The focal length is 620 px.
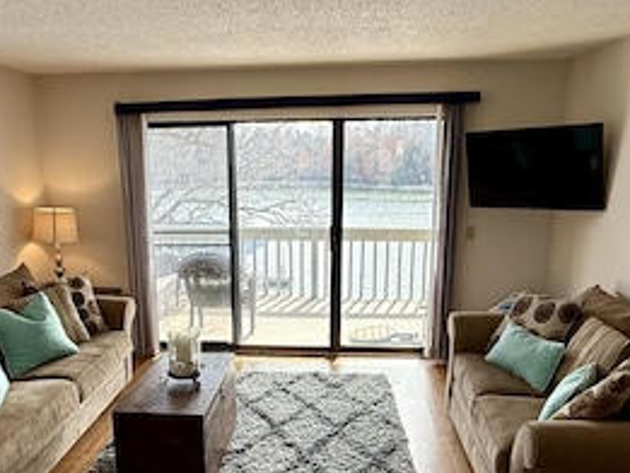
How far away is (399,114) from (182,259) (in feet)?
7.09

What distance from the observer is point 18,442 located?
271 centimetres

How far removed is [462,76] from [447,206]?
97 cm

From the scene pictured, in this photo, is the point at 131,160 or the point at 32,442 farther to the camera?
the point at 131,160

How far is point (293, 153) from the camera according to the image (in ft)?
16.9

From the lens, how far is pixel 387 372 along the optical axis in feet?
15.7

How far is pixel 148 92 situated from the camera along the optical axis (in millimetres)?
5029

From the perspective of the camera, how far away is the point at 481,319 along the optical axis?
4055mm

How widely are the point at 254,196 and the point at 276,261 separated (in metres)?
0.61

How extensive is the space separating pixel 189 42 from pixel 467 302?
294cm

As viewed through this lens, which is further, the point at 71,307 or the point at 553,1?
the point at 71,307

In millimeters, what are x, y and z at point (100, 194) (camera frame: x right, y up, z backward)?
(-1825, 324, -5186)

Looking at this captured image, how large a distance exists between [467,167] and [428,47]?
107 centimetres

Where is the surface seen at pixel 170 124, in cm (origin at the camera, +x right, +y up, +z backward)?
(-120, 87, -510)

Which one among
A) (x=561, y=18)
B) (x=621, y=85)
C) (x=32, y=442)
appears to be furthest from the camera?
(x=621, y=85)

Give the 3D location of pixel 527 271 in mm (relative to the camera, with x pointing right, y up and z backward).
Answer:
(1692, -322, -5151)

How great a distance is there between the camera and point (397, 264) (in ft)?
17.9

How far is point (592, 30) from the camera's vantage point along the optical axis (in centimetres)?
382

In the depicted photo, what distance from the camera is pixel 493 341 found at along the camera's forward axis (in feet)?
13.0

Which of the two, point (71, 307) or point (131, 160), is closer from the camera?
point (71, 307)

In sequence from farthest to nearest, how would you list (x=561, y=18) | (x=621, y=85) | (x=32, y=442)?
1. (x=621, y=85)
2. (x=561, y=18)
3. (x=32, y=442)

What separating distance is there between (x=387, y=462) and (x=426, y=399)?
107 cm

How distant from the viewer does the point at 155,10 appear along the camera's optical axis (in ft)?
9.85
